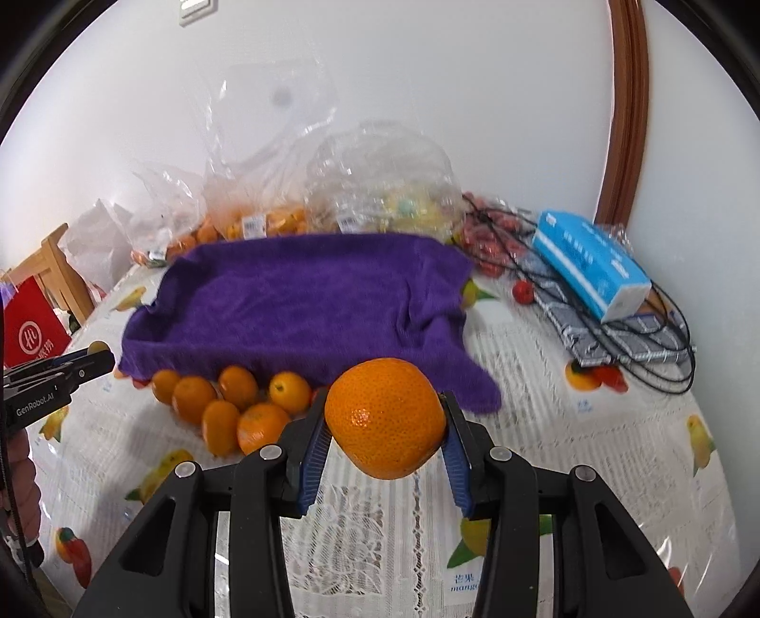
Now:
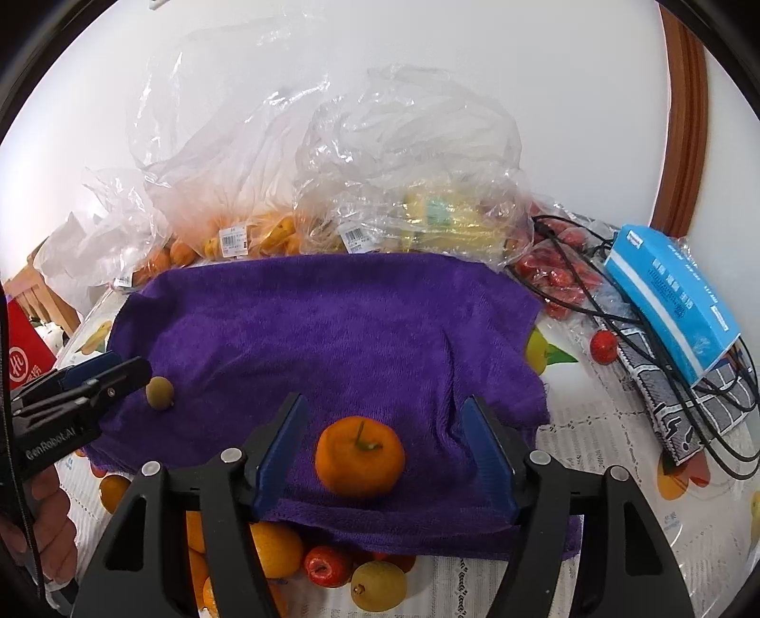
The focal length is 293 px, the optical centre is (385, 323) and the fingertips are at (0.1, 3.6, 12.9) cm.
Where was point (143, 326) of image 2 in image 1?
[185, 282]
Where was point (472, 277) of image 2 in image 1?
[426, 246]
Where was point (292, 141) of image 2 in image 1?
[305, 155]
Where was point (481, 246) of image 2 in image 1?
[431, 226]
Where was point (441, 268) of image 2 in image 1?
[405, 242]
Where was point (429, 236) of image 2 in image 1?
[396, 220]
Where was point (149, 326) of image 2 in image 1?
[190, 283]
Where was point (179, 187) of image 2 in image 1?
[223, 182]
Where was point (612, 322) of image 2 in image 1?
[531, 276]
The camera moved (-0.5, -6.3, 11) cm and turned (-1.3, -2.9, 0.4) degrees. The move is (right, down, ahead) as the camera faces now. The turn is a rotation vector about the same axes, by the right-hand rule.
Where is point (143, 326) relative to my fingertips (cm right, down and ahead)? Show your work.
Same point in image 1: (185, 282)
Lens distortion: too large to triangulate
Depth by eye ≈ 22.0 cm
Right of the camera ≈ -24.5 cm
Down from the camera ≈ 0.3 cm
Offset = (right, down, depth) - fingertips = (-24.5, 0.3, 22.0) - (0.1, 3.6, 12.9) = (-24.6, -3.3, 9.1) cm
Between the fingers? no
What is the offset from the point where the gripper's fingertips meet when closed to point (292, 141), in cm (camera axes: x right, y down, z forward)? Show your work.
Same point in image 1: (305, 155)
Lens distortion: large, but it has little effect on this depth
Corrected for the turn = (305, 155) rotated by (1.3, 2.9, -0.4) degrees = (319, 149)
Shift in x = 319 - 292 = 27 px
Pixels from centre = 319 - 385 = -66 px
Depth = (focal length · move right - pixels from centre · move ahead) / shift = (293 · (-0.5) - (-66) · 11) / 27 = (-146.5 - (-726)) / 27 = 579.5 / 27 = 21.5 cm
Right of the camera ≈ -8.3 cm
Down from the camera ≈ -16.2 cm
Offset = (right, down, depth) - fingertips = (-8.3, -16.2, 21.5) - (0.1, 3.6, 12.9) = (-8.4, -19.8, 8.6) cm
Between the fingers? no
